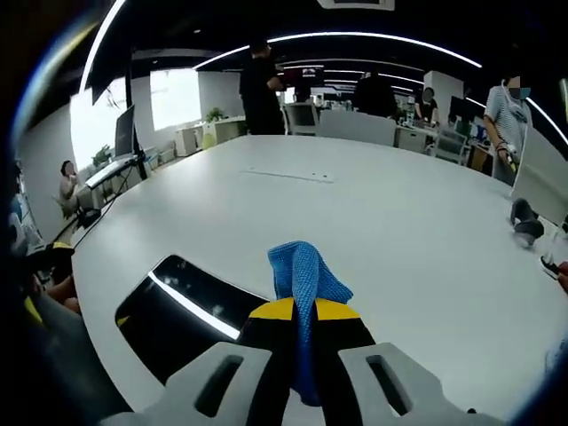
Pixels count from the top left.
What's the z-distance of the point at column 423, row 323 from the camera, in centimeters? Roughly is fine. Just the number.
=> 15
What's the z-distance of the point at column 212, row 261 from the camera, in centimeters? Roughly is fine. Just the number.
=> 25
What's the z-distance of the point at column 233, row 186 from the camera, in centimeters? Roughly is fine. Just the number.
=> 46
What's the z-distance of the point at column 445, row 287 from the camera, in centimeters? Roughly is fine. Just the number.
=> 18
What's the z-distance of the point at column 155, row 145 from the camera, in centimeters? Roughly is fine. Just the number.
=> 336
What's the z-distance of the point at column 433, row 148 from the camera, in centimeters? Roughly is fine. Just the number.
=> 187
